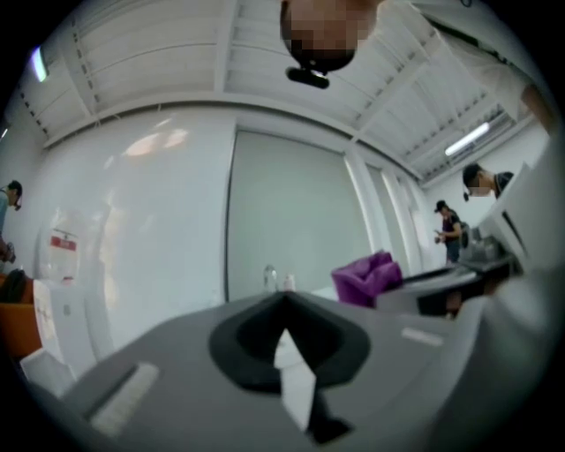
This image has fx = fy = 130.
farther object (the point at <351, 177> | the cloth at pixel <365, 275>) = The point at <351, 177>
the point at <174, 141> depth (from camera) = 83.8 cm
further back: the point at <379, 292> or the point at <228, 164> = The point at <228, 164>
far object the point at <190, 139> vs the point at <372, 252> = The point at <372, 252>
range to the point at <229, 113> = 110.7 cm
